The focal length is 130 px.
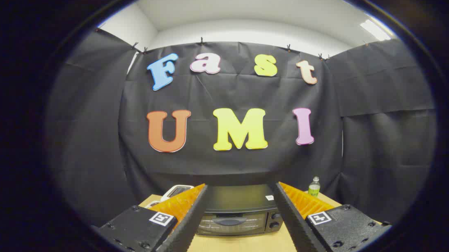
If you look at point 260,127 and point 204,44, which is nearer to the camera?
point 260,127

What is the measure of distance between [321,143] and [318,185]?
0.487 m

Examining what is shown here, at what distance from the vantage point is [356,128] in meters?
0.644

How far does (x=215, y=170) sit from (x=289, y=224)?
0.707m

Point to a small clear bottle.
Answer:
(314,187)

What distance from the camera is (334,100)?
857 mm

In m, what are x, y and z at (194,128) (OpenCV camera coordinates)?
(-0.183, 0.018, 0.810)

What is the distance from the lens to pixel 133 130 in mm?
770

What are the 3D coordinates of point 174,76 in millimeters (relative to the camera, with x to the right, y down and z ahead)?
(-381, -431, 896)

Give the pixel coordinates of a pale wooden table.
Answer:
(247, 250)

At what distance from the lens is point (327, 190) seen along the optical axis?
704 mm

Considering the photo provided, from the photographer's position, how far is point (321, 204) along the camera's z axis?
68 mm

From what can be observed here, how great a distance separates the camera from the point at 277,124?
0.834 metres

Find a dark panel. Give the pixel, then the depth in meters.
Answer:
[176,190], 0.518 meters

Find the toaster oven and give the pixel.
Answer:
(238, 213)

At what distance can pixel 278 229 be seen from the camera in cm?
29.9

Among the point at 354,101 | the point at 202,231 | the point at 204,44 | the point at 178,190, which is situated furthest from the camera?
the point at 204,44

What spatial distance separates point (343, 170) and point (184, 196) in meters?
1.177

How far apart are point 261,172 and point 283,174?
15.5 centimetres

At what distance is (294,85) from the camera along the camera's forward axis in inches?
35.41
